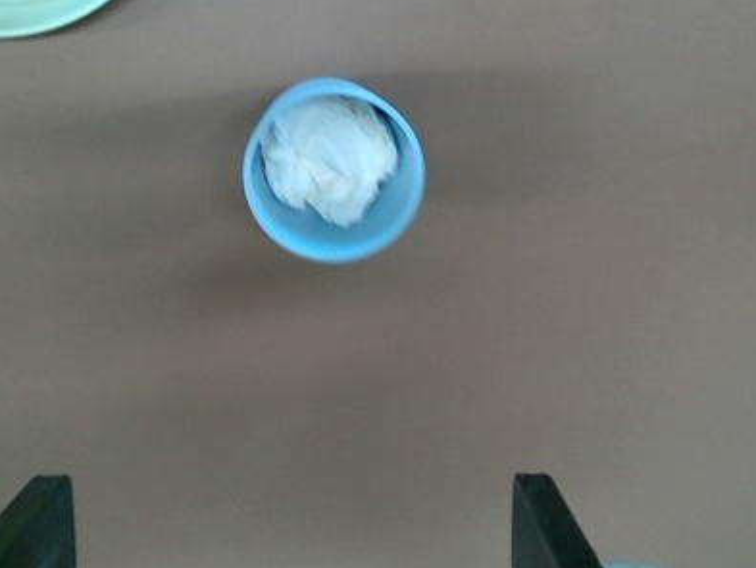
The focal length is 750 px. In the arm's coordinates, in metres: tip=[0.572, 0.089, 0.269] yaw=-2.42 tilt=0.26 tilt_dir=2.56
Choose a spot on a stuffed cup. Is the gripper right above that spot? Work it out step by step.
Stuffed cup: pixel (333, 170)
Going straight down, the gripper lands at: (290, 186)
Offset right in the picture ≈ 0.023 m
Offset up in the picture ≈ 0.008 m
Picture right, in the arm's axes = (cos(yaw), sin(yaw)) = (cos(-2.42), sin(-2.42)) = (-0.751, -0.661)
Picture up, in the arm's axes = (-sin(yaw), cos(yaw)) = (0.661, -0.751)
Move = offset right × picture right + offset up × picture up = 0.023 × (-0.751, -0.661) + 0.008 × (0.661, -0.751) = (-0.012, -0.021) m
New position = tip + move = (0.572, 0.089) + (-0.012, -0.021) = (0.560, 0.068) m
Length of the move = √((-0.012)² + (-0.021)²) = 0.024 m
Lined up (within 0.02 m)? 0.024 ≥ 0.02, so no
